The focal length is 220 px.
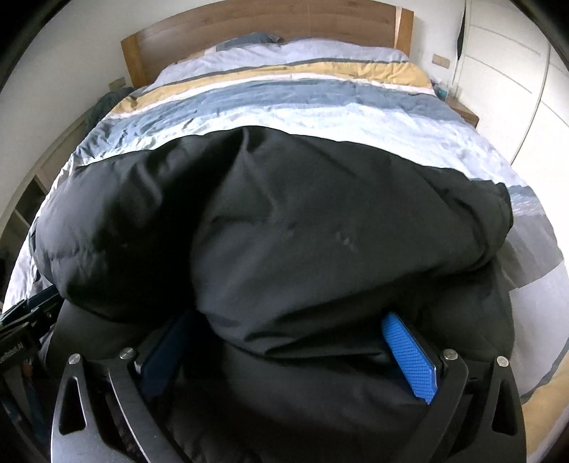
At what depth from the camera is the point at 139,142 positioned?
1.597 feet

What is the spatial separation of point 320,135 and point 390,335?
422mm

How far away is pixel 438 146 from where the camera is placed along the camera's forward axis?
0.399 meters

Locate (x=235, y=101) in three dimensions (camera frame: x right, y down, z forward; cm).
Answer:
(-16.6, -43.7, 56.5)

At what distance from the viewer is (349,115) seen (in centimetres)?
47.6

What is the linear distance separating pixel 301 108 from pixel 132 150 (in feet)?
1.614

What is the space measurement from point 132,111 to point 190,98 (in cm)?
39.1

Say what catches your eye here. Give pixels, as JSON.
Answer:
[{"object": "wooden headboard", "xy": [263, 21]}]

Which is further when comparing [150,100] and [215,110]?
[150,100]

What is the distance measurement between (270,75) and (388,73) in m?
0.564

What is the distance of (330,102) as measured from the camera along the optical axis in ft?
1.737

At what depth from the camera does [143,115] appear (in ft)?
2.089

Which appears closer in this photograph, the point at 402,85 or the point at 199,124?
the point at 199,124

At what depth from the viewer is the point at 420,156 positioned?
1.224 ft

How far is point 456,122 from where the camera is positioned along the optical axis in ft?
1.716

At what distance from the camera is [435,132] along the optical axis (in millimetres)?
450

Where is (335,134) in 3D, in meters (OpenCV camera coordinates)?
(0.098, -0.230, 0.422)

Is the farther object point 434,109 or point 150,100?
point 150,100
